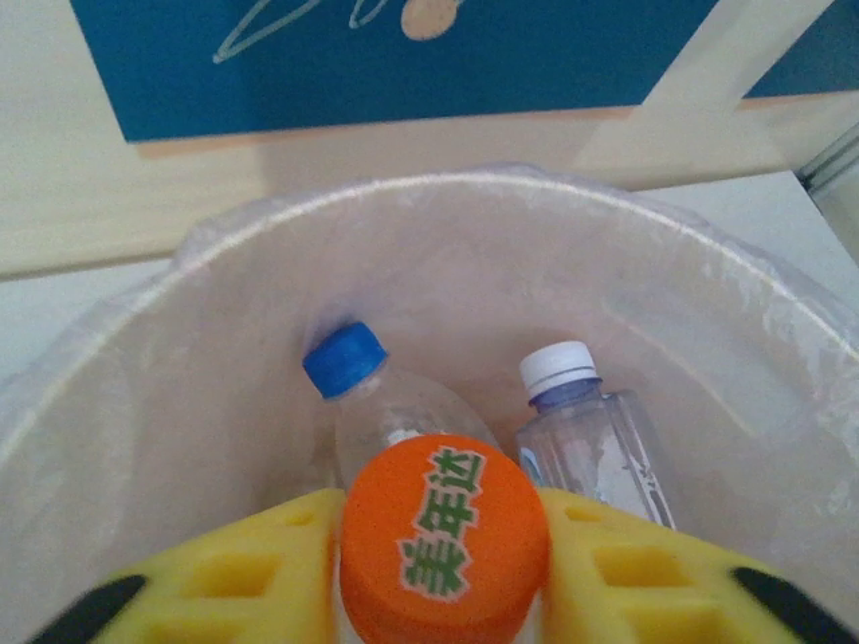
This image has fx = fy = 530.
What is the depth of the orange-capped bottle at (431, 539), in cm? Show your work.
Physical size ≈ 3.0 cm
Endpoints: (341, 539), (546, 539)
Size in the image = 546 − 341 = 205 px
Distance = focal length × physical size / size in the image = 530 × 3.0 / 205 = 7.8 cm
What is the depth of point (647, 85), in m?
0.45
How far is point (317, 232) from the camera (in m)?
0.15
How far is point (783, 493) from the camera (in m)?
0.19
